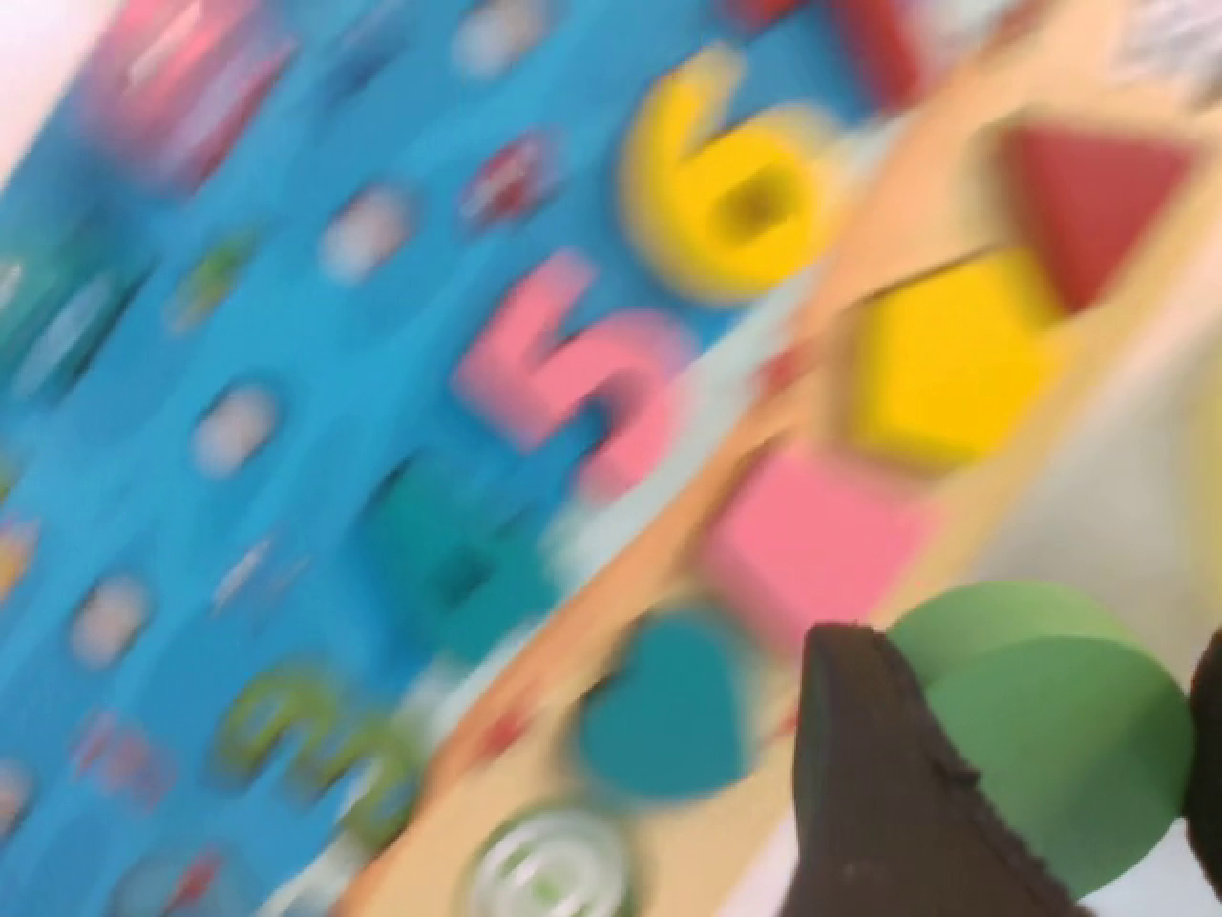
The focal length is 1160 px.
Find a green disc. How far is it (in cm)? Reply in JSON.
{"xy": [1072, 725], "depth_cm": 11.9}
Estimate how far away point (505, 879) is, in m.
0.226
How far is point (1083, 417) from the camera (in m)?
0.219
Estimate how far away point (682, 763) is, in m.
0.220
